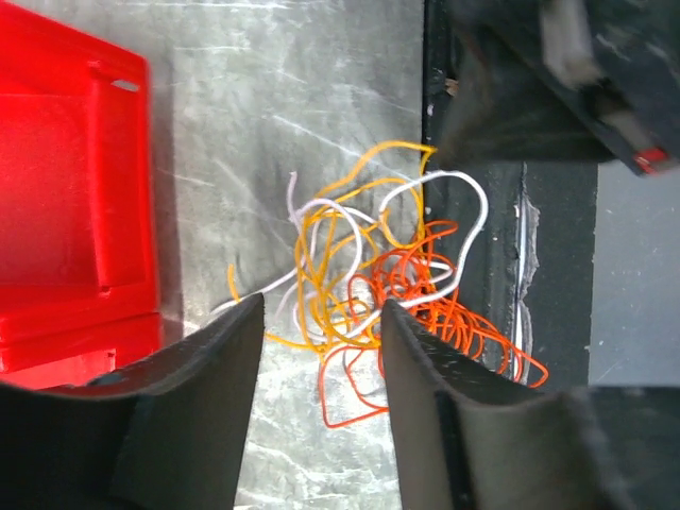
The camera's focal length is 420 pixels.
Which direction, left or right, aligns the end effector with the red tray at pixel 79,265?
A: left B: right
Answer:
A
How far in front of the tool tip does the red tray at pixel 79,265 sit along the gripper's pointing direction, ignoring sideways offset?
A: 34 millimeters B: 51 millimeters
Answer:
B
